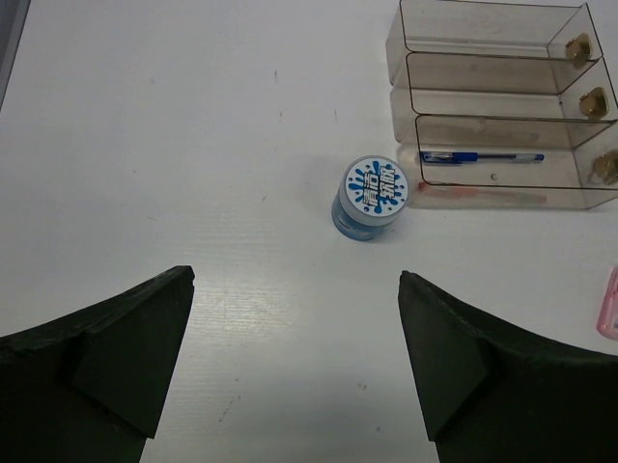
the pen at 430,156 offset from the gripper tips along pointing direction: 26.2 cm
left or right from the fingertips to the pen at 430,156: Right
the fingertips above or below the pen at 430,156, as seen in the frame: Below
